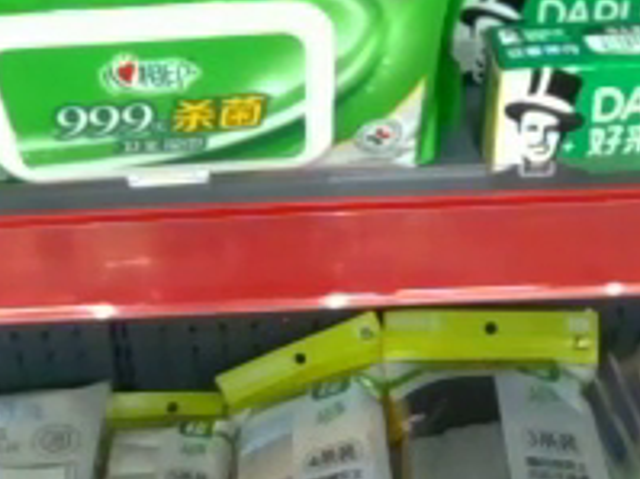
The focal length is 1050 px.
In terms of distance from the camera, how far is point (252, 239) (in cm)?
39.0

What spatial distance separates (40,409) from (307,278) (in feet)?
1.550

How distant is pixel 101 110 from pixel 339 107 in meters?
0.080

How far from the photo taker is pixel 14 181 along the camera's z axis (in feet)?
1.250

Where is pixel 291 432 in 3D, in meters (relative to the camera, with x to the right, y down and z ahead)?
(-0.022, 0.144, 0.774)

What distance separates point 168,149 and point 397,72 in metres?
0.082

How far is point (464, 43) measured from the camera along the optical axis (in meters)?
0.414

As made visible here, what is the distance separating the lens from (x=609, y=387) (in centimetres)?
86.8

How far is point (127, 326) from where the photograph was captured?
81.9 centimetres

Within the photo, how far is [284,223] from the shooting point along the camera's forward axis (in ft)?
1.279

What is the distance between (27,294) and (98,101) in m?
0.086

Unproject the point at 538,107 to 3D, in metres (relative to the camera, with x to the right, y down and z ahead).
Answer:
(0.078, -0.047, 0.386)

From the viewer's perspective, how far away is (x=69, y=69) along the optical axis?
333 mm

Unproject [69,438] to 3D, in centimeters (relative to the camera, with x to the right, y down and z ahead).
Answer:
(-19.0, 15.1, 78.2)

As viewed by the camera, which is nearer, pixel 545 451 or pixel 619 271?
pixel 619 271

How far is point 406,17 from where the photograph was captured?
13.51 inches

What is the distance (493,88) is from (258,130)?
3.41 inches

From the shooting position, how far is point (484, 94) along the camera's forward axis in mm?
392

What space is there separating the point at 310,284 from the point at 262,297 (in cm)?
1.9
